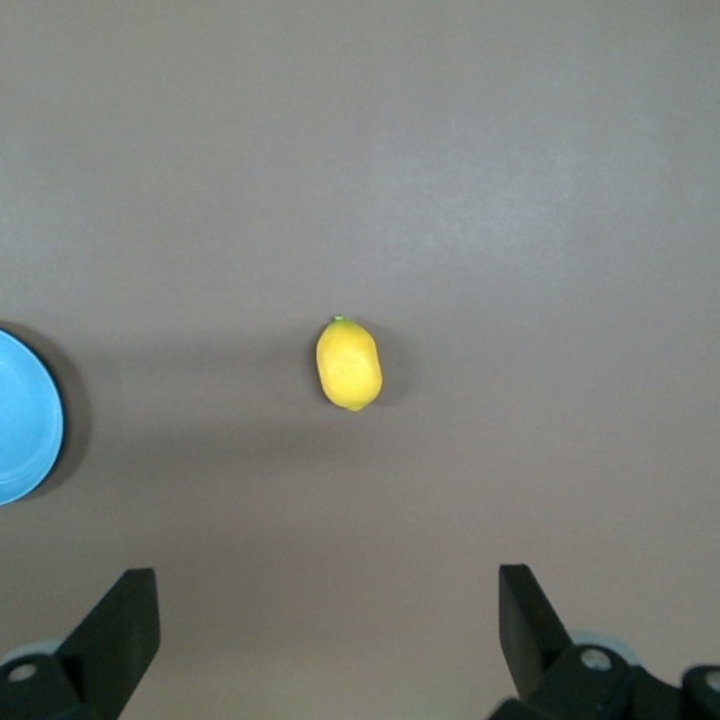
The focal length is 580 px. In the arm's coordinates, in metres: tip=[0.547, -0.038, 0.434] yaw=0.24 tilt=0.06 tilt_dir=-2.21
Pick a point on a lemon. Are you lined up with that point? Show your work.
Lemon: pixel (350, 368)
Going straight down, the gripper lands at: (370, 364)
Error right in the image ≈ -0.018 m
Error up in the image ≈ -0.003 m
Image right, in the arm's axes = (cos(yaw), sin(yaw)) = (cos(0.24), sin(0.24)) = (0.971, 0.238)
Image up, in the arm's axes = (-sin(yaw), cos(yaw)) = (-0.238, 0.971)
Move = error right × image right + error up × image up = -0.018 × (0.971, 0.238) + (-0.003) × (-0.238, 0.971) = (-0.017, -0.007) m
New position = tip + move = (0.547, -0.038) + (-0.017, -0.007) = (0.530, -0.045) m
Distance to move = √((-0.017)² + (-0.007)²) = 0.018 m
Lined up (within 0.02 m)? 0.018 < 0.02, so yes
